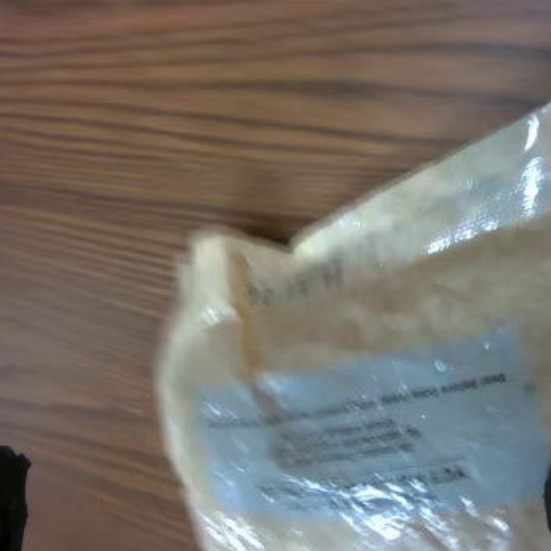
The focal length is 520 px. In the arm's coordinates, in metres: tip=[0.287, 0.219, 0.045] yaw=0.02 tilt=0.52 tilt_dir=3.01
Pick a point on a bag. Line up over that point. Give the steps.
Bag: at (482, 329)
Going straight down, the gripper lands at: (381, 377)
Gap right in the picture: about 0.021 m
Gap up in the picture: about 0.016 m
Picture right, in the arm's axes = (cos(yaw), sin(yaw)) = (cos(0.02), sin(0.02)) = (1.000, 0.020)
Picture up, in the arm's axes = (-sin(yaw), cos(yaw)) = (-0.020, 1.000)
Move = gap right * picture right + gap up * picture up = 0.021 * (1.000, 0.020) + 0.016 * (-0.020, 1.000) = (0.021, 0.016) m
New position = tip + move = (0.287, 0.219) + (0.021, 0.016) = (0.308, 0.235) m
Distance to move = sqrt(0.021^2 + 0.016^2) = 0.026 m
Lined up already (within 0.02 m)? 0.026 >= 0.02, so no
